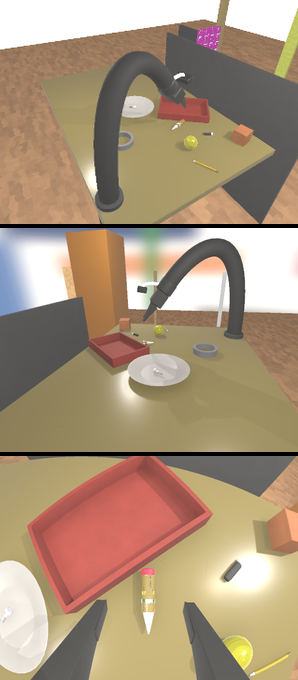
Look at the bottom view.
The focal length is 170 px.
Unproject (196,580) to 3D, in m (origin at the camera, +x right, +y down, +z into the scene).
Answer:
(0.070, 0.018, 0.236)

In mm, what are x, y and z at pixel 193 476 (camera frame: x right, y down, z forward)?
(85, -172, 272)

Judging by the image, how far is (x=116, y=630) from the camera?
0.223m

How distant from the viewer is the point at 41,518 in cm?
22.1

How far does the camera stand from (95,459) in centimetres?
28.5

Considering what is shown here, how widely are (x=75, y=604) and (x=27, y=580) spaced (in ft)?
0.371

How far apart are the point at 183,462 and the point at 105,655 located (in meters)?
0.643

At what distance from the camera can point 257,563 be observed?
24.0 cm

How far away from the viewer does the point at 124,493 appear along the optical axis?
26.1cm

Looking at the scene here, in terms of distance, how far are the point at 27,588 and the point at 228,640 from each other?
0.320 metres

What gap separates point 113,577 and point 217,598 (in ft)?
0.502

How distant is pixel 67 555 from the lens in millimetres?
242

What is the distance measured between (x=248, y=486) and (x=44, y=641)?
2.542 ft

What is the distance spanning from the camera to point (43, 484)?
0.277 meters

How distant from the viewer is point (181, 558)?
0.794 feet

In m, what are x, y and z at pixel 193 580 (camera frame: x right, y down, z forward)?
(0.065, 0.018, 0.236)

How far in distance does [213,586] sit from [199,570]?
0.103ft

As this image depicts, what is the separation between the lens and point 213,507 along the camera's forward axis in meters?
0.259
